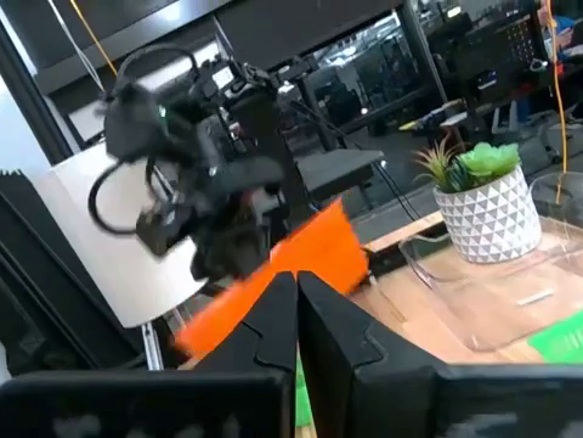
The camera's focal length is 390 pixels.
Input: Estimate depth: the spot at (38, 241). Give it in feet. Digits only.
Output: 9.3
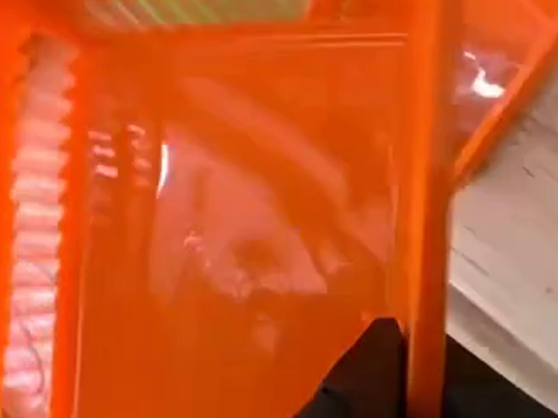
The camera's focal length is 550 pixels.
Input: Estimate depth: the spot at (375, 342). Give it in feet. Digits only.
Output: 0.3
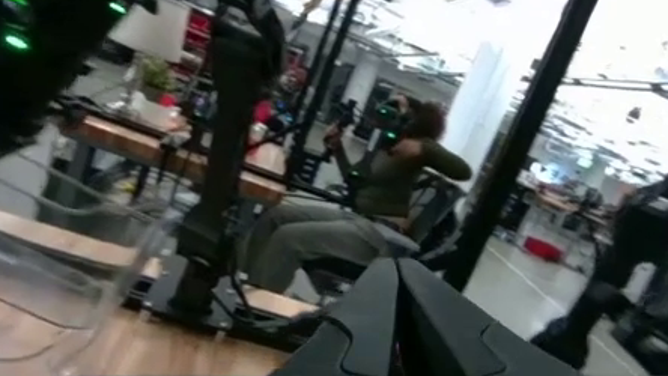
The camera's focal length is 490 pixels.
Input: Estimate depth: the spot at (184, 172). Give it in feet. Digits only.
Output: 5.5
